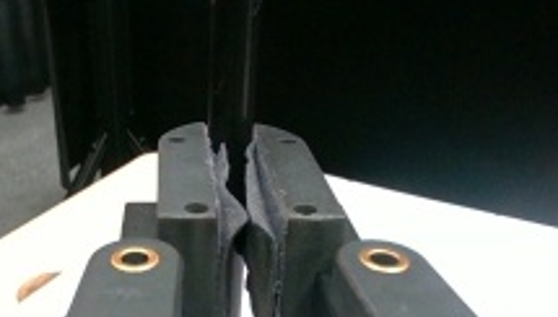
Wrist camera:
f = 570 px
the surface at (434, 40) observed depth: 84.7 centimetres.
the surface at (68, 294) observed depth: 36.5 centimetres.
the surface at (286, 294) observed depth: 8.3 centimetres.
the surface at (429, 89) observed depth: 87.1 centimetres.
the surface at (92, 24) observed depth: 121.1 centimetres.
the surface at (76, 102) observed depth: 140.9 centimetres.
